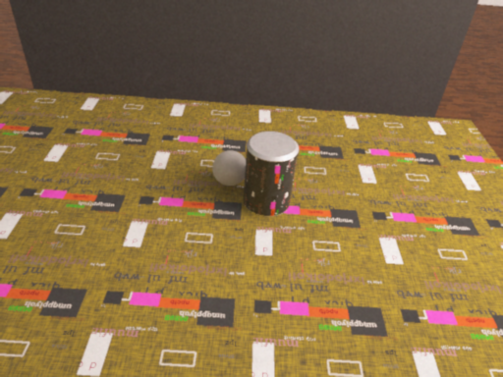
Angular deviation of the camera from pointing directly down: 51°
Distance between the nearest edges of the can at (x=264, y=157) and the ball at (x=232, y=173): 1.1 centimeters
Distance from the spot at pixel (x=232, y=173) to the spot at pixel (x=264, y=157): 9.8 centimeters
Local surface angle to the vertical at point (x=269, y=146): 90°
